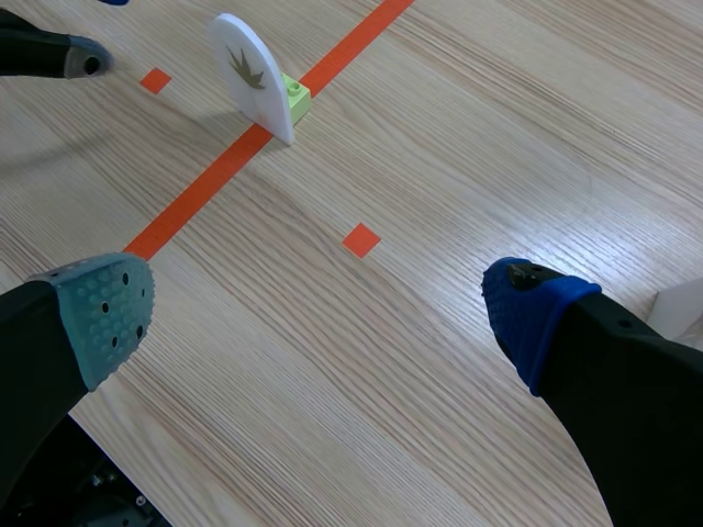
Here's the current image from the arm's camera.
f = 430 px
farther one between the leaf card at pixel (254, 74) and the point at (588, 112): point at (588, 112)
